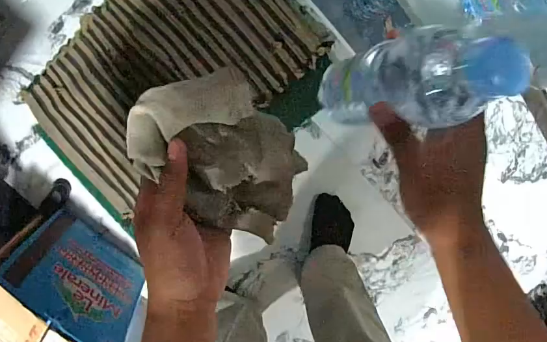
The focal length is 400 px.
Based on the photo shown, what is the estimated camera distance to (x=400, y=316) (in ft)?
3.443

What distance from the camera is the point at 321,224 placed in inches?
37.08

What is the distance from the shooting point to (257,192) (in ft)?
1.106

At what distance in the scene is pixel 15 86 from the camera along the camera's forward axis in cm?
78.0

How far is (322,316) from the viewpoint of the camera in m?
0.776

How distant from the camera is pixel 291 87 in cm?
84.5

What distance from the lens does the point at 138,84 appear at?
0.802 metres

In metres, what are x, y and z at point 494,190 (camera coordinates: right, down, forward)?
(0.604, 0.035, 0.981)

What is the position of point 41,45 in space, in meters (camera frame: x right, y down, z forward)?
(-0.528, -0.309, 0.778)

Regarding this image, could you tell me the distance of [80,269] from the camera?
736mm

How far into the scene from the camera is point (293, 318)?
1.021 meters

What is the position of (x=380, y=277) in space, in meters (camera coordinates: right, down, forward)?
(0.287, 0.280, 1.014)
